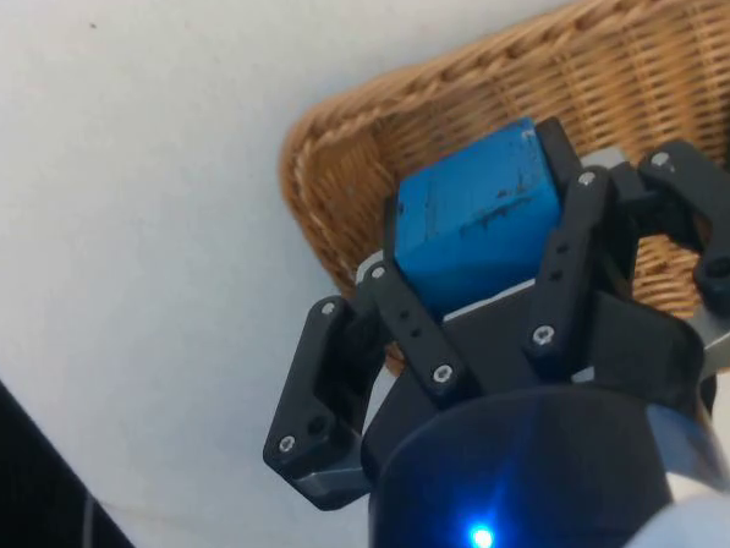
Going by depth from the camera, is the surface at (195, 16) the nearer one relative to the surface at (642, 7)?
No.
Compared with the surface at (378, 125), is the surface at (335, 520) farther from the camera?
Yes.
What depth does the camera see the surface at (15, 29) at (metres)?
About 0.339m.
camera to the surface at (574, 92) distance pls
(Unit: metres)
About 0.312m.
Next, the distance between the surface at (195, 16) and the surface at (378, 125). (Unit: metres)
About 0.092m.
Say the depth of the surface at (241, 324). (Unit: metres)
About 0.432m.
